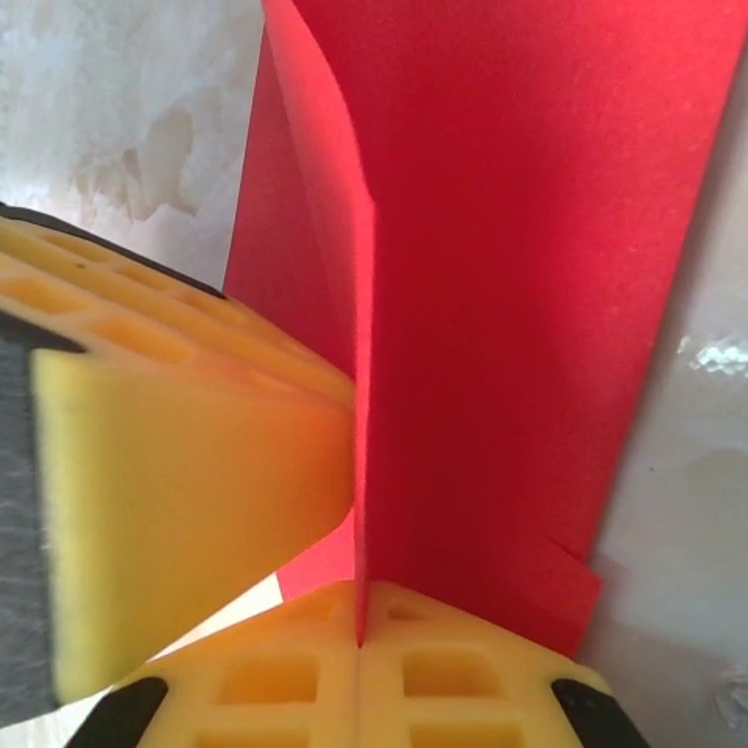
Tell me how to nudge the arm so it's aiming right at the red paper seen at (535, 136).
For the TCP to aim directly at the red paper seen at (535, 136), the required in-plane correction is 2.2 centimetres to the right and 6.6 centimetres up.
